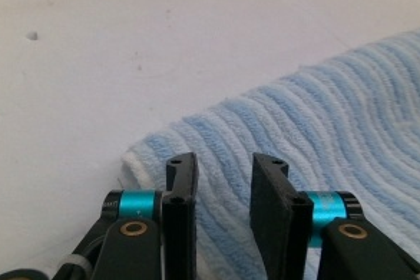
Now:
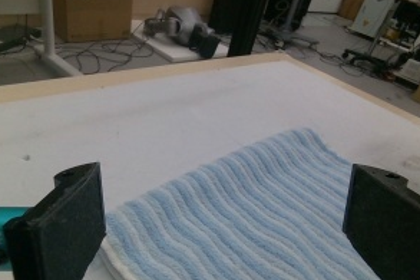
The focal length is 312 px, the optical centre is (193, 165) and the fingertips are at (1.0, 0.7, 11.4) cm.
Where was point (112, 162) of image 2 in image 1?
[159, 54]
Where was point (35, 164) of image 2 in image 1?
[45, 46]
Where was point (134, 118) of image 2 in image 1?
out of view
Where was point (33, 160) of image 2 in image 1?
[43, 40]
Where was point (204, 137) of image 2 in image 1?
[293, 28]
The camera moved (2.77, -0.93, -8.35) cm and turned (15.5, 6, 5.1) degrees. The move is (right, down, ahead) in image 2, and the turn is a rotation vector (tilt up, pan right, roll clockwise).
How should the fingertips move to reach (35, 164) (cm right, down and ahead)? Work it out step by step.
In image 1: (45, 46)
Lens distortion: small
Without the rotation = (45, 46) rotated by (-15.5, -6, -5.1) degrees = (6, 146)
Shift in x = 6 - 35 = -29 px
Pixels from centre = 6 - 193 = -187 px
Depth = (focal length * move right - pixels from centre * move ahead) / shift = (312 * 2.77 - (-187) * (-8.35)) / (-29) = (864.24 - 1561.45) / (-29) = -697.21 / (-29) = 24.0 cm
Right of the camera = (x - centre x) * depth / focal length = (35 - 193) * 24.0 / 312 = -12.2 cm
Down from the camera = (y - centre y) * depth / focal length = (164 - 165) * 24.0 / 312 = -0.1 cm
Offset = (right, down, depth) - fingertips = (-12.2, -0.1, 24.0) - (1.0, 0.7, 11.4) = (-13.2, -0.8, 12.6) cm
Between the fingers? no
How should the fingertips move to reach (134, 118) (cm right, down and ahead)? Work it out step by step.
In image 1: out of view, so can't triangulate
Depth by eye: about 32.8 cm
Right of the camera = (x - centre x) * depth / focal length = (134 - 193) * 32.8 / 312 = -6.2 cm
Down from the camera = (y - centre y) * depth / focal length = (118 - 165) * 32.8 / 312 = -4.9 cm
Offset = (right, down, depth) - fingertips = (-6.2, -4.9, 32.8) - (1.0, 0.7, 11.4) = (-7.2, -5.6, 21.4) cm
Between the fingers? no
